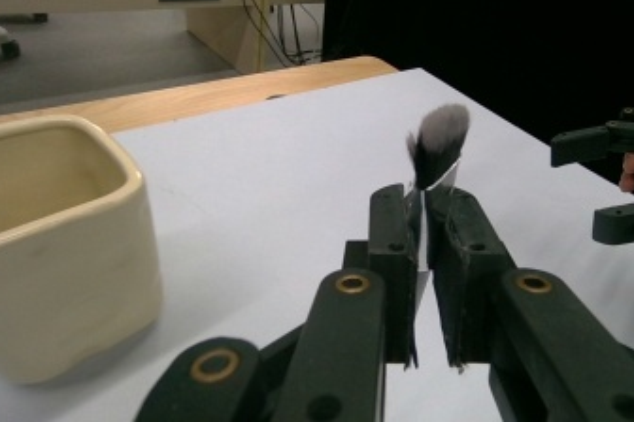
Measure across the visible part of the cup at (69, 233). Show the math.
Actual span ≈ 13.3 cm
Edges: (69, 115), (69, 370)
Span in pixels = 370 − 115 = 255 px
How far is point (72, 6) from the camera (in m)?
1.142
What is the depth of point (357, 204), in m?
0.377
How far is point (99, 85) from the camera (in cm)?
143.0
